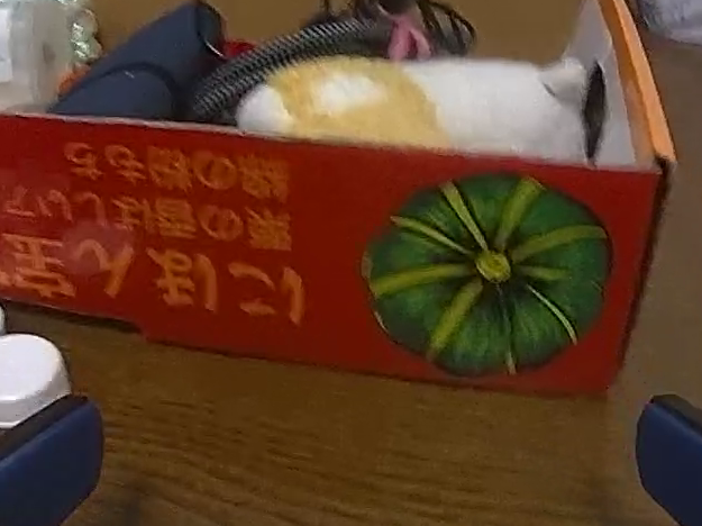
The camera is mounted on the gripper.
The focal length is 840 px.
Question: Could a parallel gripper set to 0.09 metres close around the green radial leaf emblem at x=484, y=275? Answer yes or no.
Answer: Yes

Question: How far into the scene is the green radial leaf emblem at x=484, y=275, counting from the camera? Measure in m. Number only.
Answer: 0.197

Question: What is the distance between the camera and the red cardboard box at x=416, y=264? Measure in m. Number only.
Answer: 0.199

